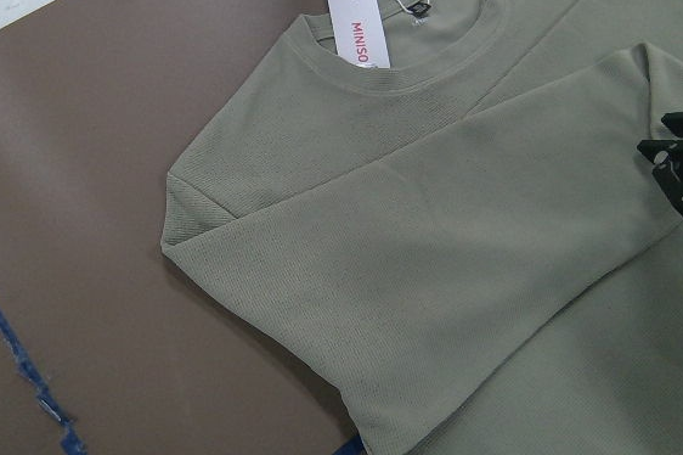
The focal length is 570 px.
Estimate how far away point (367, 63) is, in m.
0.448
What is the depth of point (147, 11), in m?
0.450
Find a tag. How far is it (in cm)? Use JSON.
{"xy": [357, 24], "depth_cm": 45.9}
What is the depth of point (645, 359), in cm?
37.9
